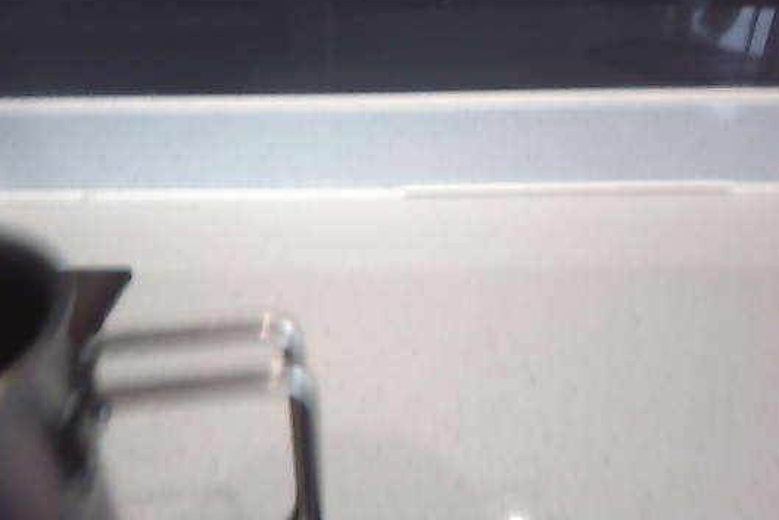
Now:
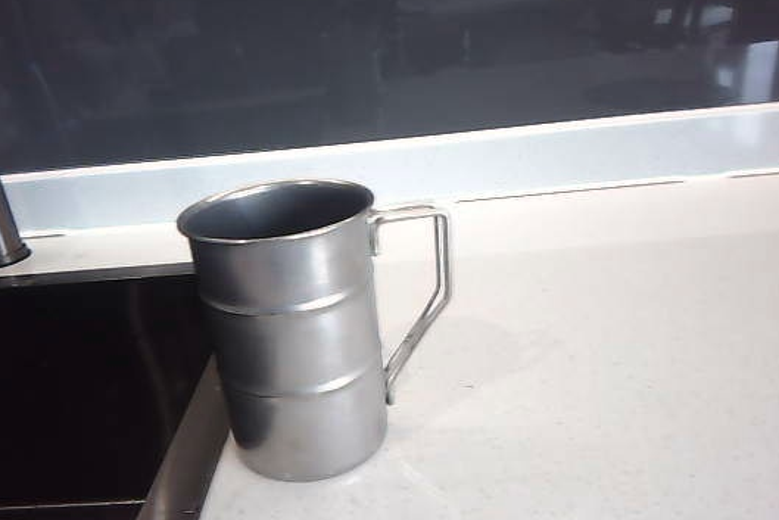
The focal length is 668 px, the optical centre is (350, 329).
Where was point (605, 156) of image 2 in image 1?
[623, 148]
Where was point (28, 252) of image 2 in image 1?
out of view
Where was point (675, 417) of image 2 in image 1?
out of view
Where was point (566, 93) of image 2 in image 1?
[575, 50]
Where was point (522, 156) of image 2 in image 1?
[505, 138]
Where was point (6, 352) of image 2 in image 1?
out of view
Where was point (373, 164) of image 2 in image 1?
[291, 132]
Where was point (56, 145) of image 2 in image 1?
out of view
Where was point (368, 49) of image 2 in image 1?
out of view
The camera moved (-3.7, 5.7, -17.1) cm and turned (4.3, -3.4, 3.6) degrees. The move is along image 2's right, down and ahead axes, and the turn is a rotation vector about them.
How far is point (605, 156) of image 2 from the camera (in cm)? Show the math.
Same point in image 1: (623, 148)
Lens distortion: small
Corrected for the turn = (623, 148) rotated by (-4.3, 3.4, -3.6) degrees = (654, 179)
Disparity in x = 654 - 605 = 49 px
Pixels from centre = 654 - 350 = 304 px
Depth = (focal length × move right - pixels from centre × move ahead) / disparity = (668 × (-3.7) - 304 × (-17.1)) / 49 = (-2471.6 - (-5198.4)) / 49 = 2726.8 / 49 = 55.6 cm
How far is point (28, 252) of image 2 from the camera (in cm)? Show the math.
Same point in image 1: out of view, so can't triangulate
Estimated depth ≈ 56.5 cm
